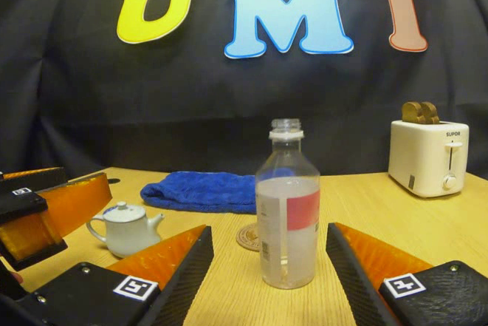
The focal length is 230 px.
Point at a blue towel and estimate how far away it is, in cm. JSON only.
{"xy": [189, 191], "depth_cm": 43.8}
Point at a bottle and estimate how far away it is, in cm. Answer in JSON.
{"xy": [287, 174], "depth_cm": 18.6}
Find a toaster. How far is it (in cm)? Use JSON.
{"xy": [429, 145], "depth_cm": 36.0}
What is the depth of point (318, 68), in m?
0.563
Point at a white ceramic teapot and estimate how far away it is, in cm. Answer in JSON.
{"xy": [130, 237], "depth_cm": 21.9}
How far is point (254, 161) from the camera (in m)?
0.613
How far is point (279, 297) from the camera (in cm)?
18.1
